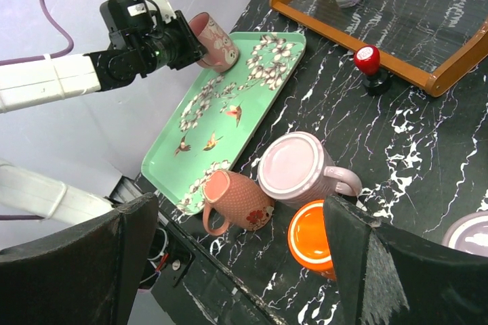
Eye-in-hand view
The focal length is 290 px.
Side of the gripper the base-up lilac mug at pixel (x=301, y=176) is on (as seen in the image): right
Relative to the gripper, the orange mug at pixel (x=235, y=196) is on the left.
